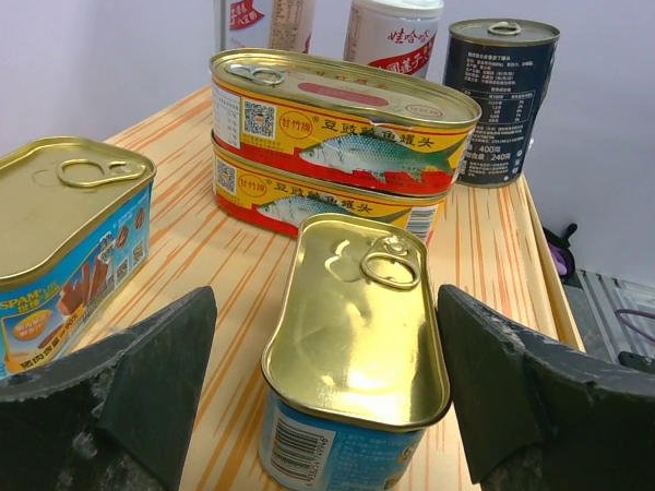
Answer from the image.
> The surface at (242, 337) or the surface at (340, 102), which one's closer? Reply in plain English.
Should be the surface at (242, 337).
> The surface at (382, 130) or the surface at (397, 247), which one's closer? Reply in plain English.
Should be the surface at (397, 247).
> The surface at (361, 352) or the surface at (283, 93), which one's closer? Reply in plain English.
Should be the surface at (361, 352).
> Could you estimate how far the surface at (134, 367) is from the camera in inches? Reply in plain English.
It's roughly 3.4 inches from the lens.
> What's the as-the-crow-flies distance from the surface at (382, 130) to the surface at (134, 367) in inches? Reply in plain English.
6.2 inches or so.
